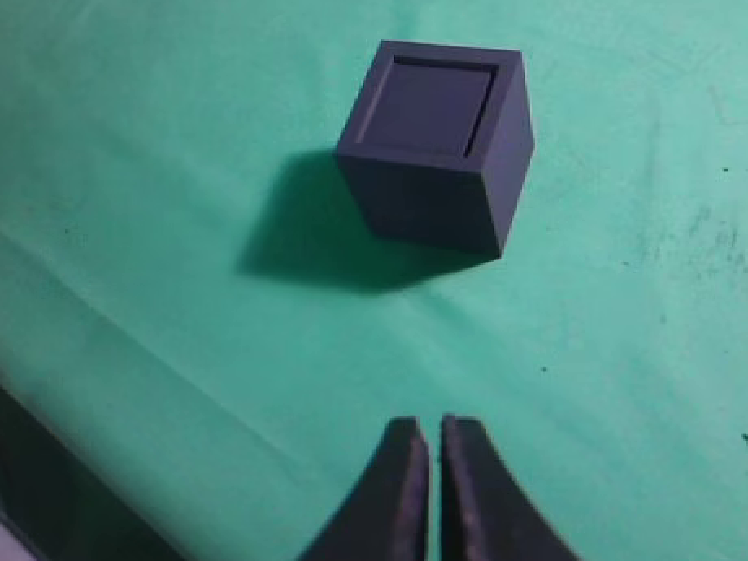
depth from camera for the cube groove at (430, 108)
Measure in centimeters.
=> 40.8
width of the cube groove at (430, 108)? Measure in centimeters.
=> 5.5
